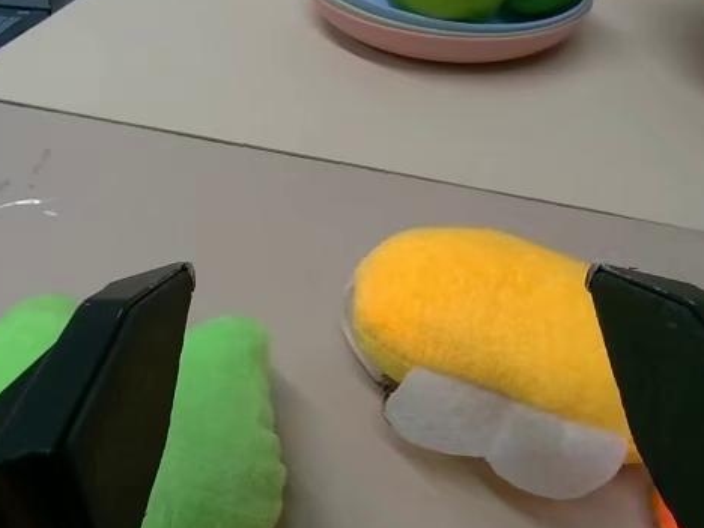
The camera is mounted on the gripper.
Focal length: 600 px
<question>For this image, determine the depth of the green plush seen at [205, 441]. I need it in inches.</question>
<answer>5.3</answer>
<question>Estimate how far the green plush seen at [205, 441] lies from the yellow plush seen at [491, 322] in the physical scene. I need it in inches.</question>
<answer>3.0</answer>
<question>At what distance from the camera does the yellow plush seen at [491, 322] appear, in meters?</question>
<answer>0.157</answer>
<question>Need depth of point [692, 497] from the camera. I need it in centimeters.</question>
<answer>7.6</answer>
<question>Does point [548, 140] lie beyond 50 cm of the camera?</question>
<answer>No</answer>
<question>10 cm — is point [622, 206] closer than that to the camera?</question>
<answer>No</answer>
